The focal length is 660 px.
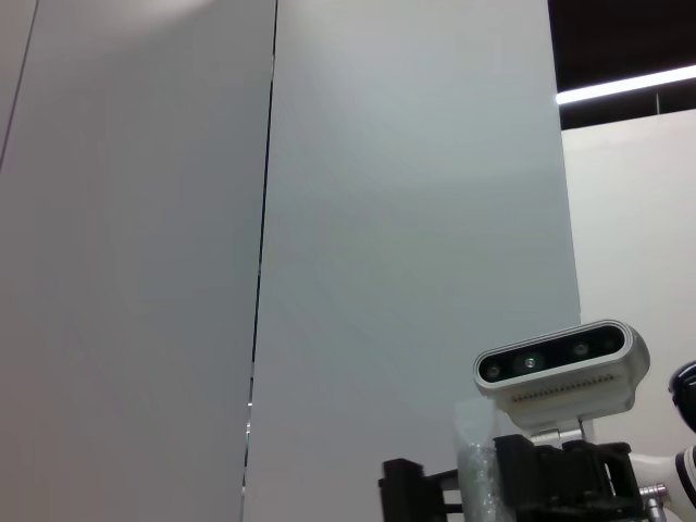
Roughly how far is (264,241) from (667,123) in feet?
7.45

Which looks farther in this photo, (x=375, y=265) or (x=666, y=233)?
(x=666, y=233)

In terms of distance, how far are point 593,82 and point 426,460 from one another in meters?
2.78

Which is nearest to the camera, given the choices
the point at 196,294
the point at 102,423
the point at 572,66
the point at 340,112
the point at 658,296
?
the point at 102,423

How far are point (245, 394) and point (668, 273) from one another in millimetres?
2057

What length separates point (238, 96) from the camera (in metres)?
0.90

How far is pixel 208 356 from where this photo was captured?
769mm

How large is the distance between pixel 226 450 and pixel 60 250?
1.050 ft

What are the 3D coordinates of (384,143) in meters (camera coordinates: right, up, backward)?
(0.058, 0.162, -0.889)

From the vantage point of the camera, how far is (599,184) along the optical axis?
8.550ft

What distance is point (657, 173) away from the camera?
256.2 centimetres

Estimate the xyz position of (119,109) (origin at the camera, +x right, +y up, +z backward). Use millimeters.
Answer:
(-223, 155, -672)

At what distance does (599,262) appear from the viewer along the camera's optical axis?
98.40 inches

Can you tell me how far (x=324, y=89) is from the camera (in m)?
0.95

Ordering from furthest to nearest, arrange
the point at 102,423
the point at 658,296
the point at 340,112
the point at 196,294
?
the point at 658,296, the point at 340,112, the point at 196,294, the point at 102,423

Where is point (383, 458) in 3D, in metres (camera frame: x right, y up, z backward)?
(0.048, -0.220, -0.750)

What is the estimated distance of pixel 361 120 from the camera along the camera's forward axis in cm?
91.2

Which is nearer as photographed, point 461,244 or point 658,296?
point 461,244

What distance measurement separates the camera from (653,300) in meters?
2.40

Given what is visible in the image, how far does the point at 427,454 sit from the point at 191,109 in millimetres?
484

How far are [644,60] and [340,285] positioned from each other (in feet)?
9.08

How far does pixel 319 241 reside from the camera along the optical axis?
87.0 cm

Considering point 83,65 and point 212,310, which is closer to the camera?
point 83,65
